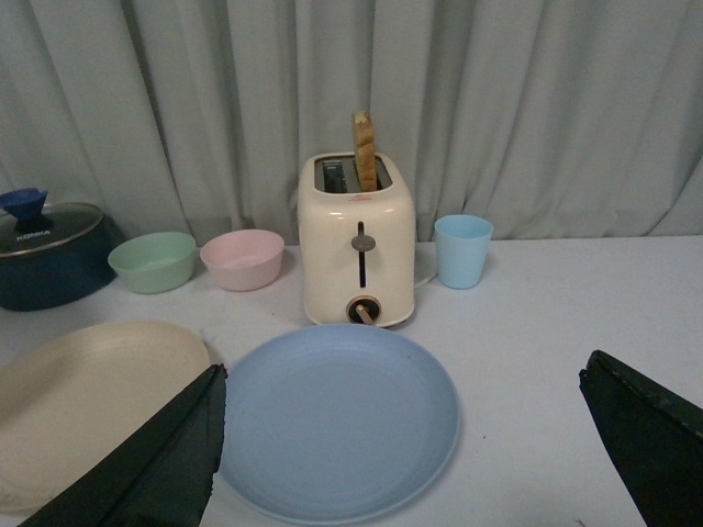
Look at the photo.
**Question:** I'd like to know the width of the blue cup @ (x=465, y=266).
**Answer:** 6.6 cm

